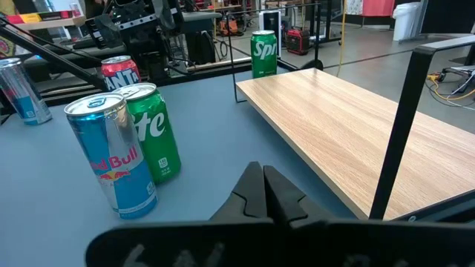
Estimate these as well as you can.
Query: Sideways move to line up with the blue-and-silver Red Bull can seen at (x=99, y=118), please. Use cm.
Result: Best guess: 14.0cm left.
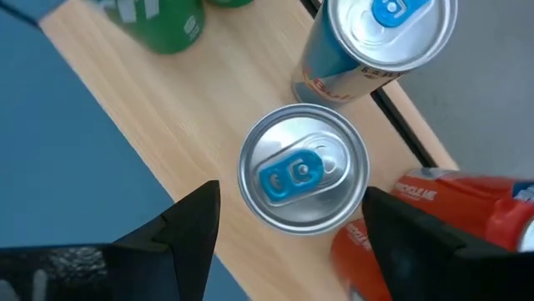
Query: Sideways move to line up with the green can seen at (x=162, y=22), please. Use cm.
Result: Best guess: 8.1cm left.
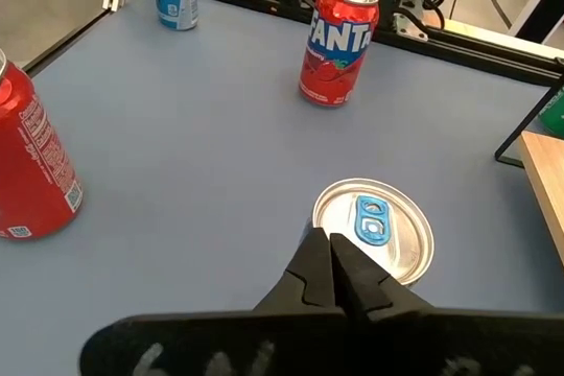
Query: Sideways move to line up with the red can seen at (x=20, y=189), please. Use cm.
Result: Best guess: 18.0cm left.
